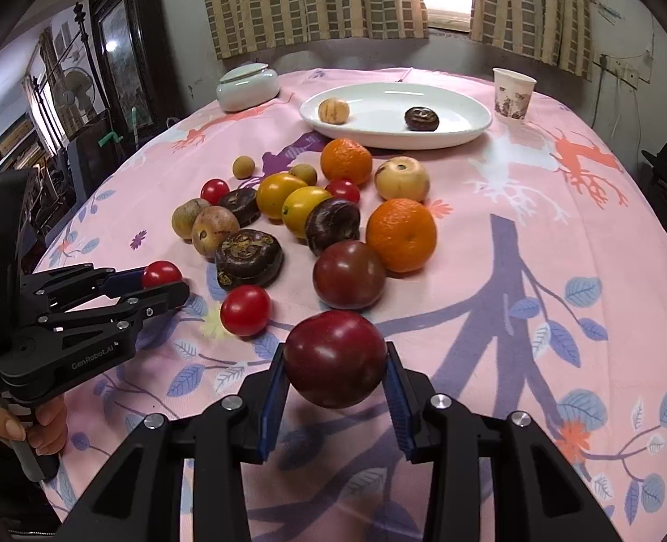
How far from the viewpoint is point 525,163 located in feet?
0.80

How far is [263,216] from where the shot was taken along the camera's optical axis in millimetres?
234

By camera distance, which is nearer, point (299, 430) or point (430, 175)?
point (299, 430)

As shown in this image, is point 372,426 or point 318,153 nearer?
point 372,426

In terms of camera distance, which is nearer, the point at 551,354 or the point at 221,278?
the point at 551,354

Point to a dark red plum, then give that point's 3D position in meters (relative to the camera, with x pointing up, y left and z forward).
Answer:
(335, 357), at (-0.030, -0.001, 0.093)

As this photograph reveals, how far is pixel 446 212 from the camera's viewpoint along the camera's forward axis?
8.13 inches

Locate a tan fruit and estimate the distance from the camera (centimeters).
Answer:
[333, 109], 31.1 centimeters

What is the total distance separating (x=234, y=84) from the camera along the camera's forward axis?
1.431 ft

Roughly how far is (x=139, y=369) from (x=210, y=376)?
60mm

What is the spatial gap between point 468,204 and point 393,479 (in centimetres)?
20.9

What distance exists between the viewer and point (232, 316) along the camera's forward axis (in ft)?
0.48

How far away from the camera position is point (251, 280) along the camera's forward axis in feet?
0.56

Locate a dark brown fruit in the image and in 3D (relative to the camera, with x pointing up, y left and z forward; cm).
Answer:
(420, 118), at (18.4, -10.3, 28.3)

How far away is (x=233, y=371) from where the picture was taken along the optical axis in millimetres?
145

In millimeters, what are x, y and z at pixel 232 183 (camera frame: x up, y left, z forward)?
(97, 112, 281)

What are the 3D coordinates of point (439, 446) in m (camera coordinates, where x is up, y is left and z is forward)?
(-0.047, -0.029, 0.059)

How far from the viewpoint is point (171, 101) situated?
113.5 cm

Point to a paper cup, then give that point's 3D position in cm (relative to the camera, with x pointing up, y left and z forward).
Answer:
(513, 97), at (26.6, -26.9, 28.7)

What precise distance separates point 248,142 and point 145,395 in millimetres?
337

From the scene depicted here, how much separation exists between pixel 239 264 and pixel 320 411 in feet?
0.33

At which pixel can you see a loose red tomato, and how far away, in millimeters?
[245, 309], 146 millimeters

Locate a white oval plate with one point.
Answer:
[466,126]
